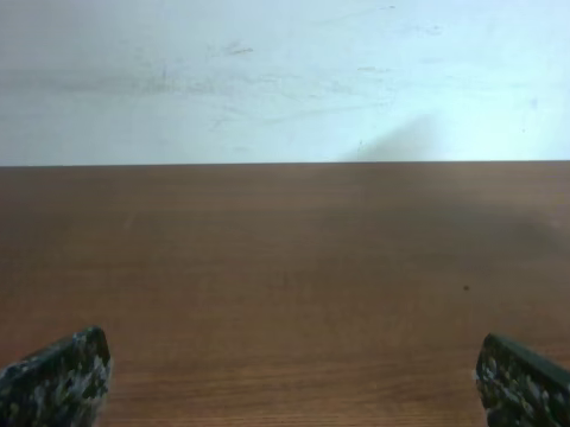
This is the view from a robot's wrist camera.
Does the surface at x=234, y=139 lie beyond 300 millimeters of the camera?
Yes.

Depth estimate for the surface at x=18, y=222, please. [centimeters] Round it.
About 48 centimeters.

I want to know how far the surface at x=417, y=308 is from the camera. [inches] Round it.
About 13 inches.

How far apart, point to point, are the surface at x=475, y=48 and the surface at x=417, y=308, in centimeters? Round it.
About 41 centimeters.

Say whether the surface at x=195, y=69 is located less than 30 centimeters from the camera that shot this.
No.

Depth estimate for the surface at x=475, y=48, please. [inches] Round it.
About 21 inches.

